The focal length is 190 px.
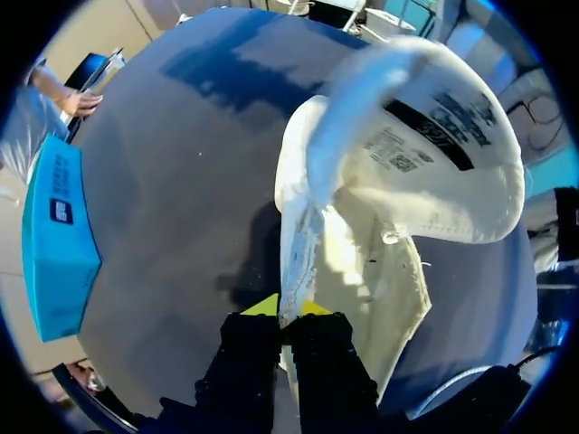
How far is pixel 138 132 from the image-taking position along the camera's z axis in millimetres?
224

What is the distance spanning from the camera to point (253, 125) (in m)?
0.21

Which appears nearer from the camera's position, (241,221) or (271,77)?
(241,221)

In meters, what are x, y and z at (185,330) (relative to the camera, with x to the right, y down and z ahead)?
(-0.120, 0.129, 0.176)

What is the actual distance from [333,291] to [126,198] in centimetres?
30.0

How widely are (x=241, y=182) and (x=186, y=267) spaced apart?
11.2 cm

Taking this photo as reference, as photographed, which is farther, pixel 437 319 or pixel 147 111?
pixel 147 111

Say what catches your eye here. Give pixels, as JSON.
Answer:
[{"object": "tongue", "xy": [426, 145]}]

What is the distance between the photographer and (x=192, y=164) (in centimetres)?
20.5

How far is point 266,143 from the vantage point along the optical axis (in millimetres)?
204

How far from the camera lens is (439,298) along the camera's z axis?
0.543ft

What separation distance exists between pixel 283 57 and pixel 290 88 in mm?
91

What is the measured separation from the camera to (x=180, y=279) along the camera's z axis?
186 mm

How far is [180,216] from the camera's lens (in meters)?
0.20

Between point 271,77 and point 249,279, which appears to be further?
point 271,77

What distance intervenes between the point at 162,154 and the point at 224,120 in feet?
0.33

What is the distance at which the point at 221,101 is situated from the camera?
0.718 feet

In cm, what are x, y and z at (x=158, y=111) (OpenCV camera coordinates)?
(-21.7, -18.5, 22.7)
